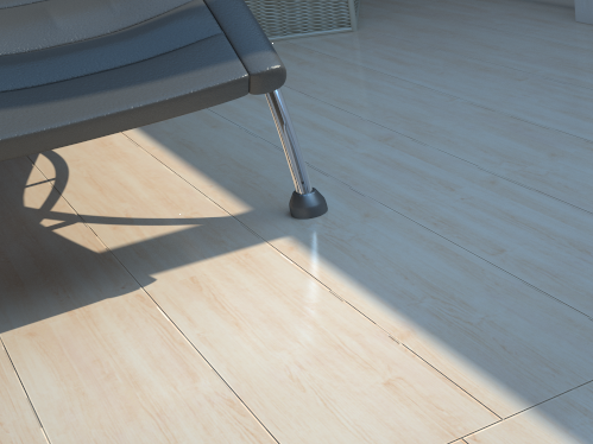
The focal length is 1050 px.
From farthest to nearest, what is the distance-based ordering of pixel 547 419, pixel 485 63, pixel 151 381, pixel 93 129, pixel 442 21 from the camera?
pixel 442 21 → pixel 485 63 → pixel 93 129 → pixel 151 381 → pixel 547 419

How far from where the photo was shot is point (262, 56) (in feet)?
5.87

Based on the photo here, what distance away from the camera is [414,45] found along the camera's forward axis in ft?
10.7

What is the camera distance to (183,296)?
181cm

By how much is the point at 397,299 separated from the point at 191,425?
1.36ft

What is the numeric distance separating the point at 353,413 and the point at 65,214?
3.59 feet

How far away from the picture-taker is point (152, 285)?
1870mm

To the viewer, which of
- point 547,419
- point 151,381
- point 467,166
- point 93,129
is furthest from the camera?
point 467,166

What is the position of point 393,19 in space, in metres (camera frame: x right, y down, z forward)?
(0.34, -0.71, 3.66)

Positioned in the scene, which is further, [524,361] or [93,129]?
[93,129]

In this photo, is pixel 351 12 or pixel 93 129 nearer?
pixel 93 129

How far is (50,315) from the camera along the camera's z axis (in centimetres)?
182

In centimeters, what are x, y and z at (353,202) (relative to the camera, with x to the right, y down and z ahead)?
(11, -4, 209)

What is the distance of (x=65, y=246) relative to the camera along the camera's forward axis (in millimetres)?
2109

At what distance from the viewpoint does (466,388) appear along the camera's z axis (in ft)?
4.60

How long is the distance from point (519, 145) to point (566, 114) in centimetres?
22

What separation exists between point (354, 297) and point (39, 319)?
1.77 ft

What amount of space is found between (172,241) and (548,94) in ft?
3.49

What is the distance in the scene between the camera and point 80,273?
1970 millimetres

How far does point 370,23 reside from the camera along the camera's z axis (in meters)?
3.66

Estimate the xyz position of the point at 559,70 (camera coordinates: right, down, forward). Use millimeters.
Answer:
(696, -401, 2750)

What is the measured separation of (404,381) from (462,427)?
142mm

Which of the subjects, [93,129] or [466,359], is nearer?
[466,359]
